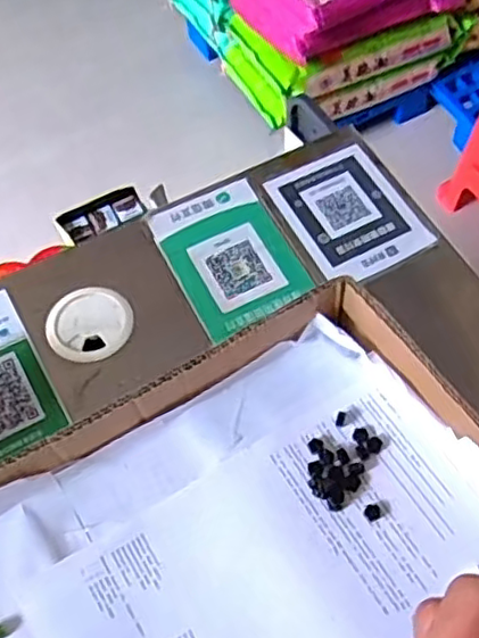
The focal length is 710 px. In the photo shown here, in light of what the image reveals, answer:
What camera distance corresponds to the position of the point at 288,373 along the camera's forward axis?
1.743 feet

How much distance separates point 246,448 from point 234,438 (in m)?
0.012

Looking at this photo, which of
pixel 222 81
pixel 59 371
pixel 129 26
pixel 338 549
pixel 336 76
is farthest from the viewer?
pixel 129 26

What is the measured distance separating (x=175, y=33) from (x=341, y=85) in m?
0.567

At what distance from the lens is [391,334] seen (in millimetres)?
488

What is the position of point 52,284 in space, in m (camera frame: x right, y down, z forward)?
(-0.154, -0.027, 0.607)

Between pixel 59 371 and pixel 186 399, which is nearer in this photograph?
pixel 186 399

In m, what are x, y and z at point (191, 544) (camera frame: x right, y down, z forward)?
(-0.033, 0.153, 0.471)

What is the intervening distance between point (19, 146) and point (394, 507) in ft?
5.374

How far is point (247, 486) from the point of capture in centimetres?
48.9

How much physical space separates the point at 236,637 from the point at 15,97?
183.2 cm

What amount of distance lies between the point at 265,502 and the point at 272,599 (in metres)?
0.066

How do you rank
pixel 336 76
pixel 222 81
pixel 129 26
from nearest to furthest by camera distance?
pixel 336 76
pixel 222 81
pixel 129 26

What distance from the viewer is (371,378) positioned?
523 mm

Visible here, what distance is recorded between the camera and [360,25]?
1623 mm

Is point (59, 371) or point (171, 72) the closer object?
point (59, 371)

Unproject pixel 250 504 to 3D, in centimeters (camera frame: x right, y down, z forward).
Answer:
(0.8, 12.8, 48.2)

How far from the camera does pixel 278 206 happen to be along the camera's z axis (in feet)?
2.084

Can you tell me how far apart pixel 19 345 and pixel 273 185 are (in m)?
0.257

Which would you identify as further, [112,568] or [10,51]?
[10,51]

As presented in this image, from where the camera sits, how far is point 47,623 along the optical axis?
44.5 centimetres

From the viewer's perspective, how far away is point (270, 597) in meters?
0.448

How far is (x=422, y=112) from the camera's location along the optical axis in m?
1.867
